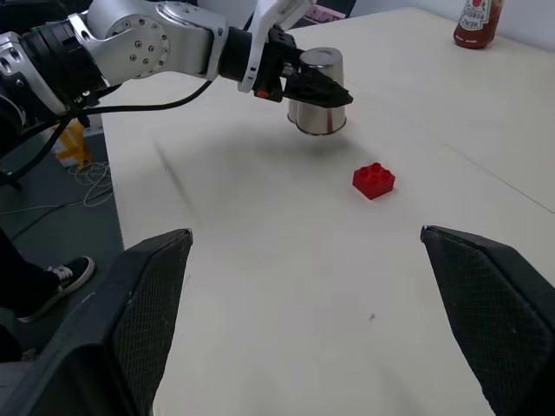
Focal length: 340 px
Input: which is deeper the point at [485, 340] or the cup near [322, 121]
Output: cup near [322, 121]
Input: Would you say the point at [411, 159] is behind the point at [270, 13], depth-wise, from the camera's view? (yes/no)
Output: Yes.
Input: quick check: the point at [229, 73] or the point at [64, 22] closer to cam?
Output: point at [64, 22]
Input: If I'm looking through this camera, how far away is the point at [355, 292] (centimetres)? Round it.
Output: 27
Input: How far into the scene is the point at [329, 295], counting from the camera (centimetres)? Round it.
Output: 27
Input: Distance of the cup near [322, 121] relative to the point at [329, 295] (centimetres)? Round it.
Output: 22
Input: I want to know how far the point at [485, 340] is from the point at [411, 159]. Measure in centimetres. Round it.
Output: 34
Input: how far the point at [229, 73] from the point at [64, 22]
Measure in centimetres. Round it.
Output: 14
